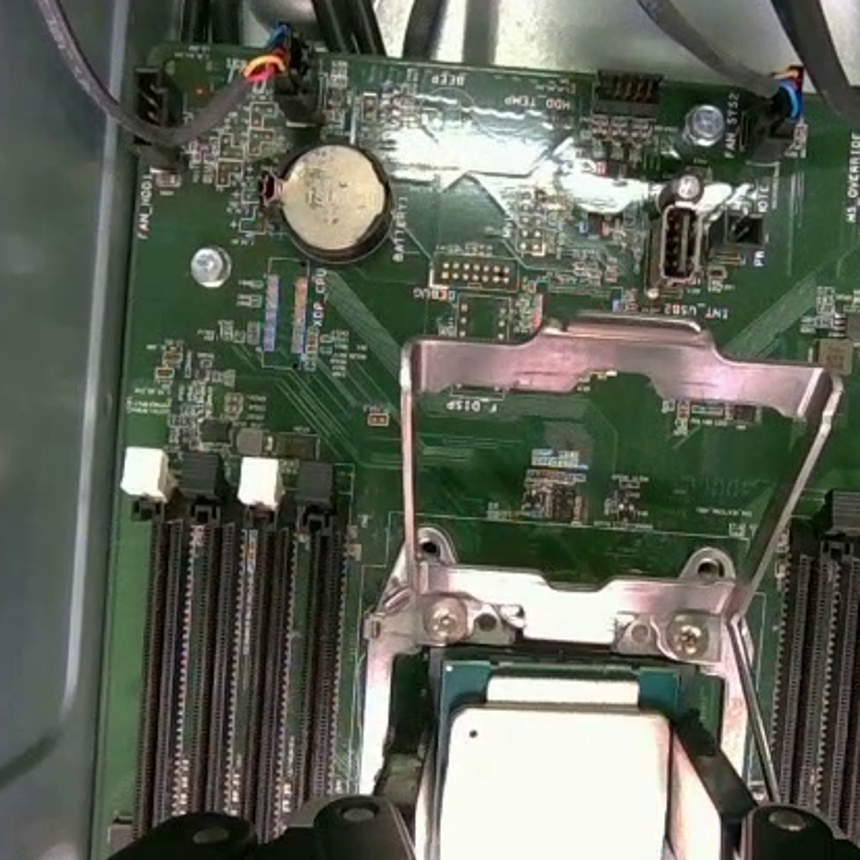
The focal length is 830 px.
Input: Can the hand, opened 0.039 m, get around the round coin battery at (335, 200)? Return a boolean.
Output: true
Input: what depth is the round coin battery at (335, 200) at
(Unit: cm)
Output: It's 15.5 cm away.
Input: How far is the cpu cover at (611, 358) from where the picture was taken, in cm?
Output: Close to 11.0 cm.
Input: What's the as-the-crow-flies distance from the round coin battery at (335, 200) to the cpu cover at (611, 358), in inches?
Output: 2.9 in or so.
